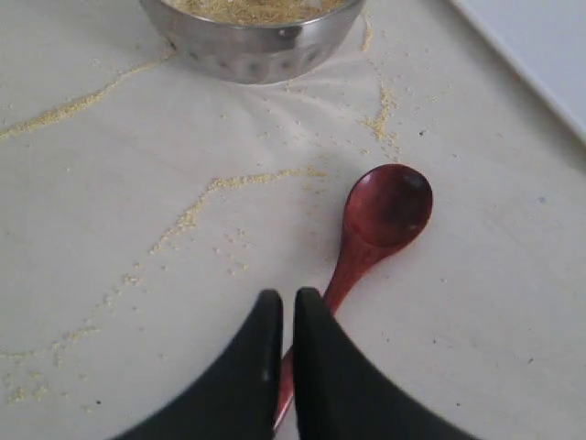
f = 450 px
The distance between the lens and the point at (496, 82) is 313 millimeters.
From the camera's viewpoint, the farther of the point at (49, 288) and the point at (502, 187) is the point at (502, 187).
The point at (314, 148) lies at roughly 268 millimeters from the camera.
